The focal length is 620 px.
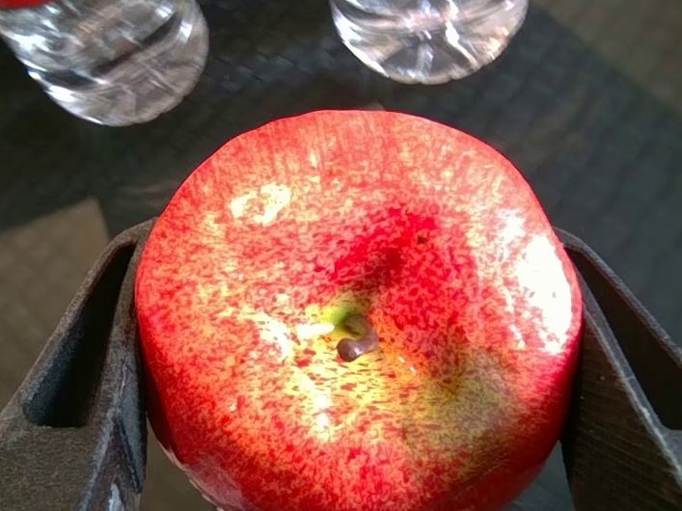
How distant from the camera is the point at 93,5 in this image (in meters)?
0.206

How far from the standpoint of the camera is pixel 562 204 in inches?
8.12

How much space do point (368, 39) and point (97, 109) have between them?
0.108 metres

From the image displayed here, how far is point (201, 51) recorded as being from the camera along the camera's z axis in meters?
0.248

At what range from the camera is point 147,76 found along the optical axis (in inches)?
9.21

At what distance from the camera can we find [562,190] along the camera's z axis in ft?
0.683

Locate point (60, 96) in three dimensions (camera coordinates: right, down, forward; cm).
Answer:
(-11.1, -6.3, 23.8)

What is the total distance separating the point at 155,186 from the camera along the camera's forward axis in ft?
0.762

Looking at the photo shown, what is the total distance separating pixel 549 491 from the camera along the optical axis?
0.161 metres

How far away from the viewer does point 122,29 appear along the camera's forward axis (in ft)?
0.711

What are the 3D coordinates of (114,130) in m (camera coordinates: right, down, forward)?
(-0.093, -0.051, 0.247)

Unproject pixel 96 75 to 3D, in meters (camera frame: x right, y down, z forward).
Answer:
(-0.091, -0.067, 0.225)

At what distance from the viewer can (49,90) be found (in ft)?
0.779
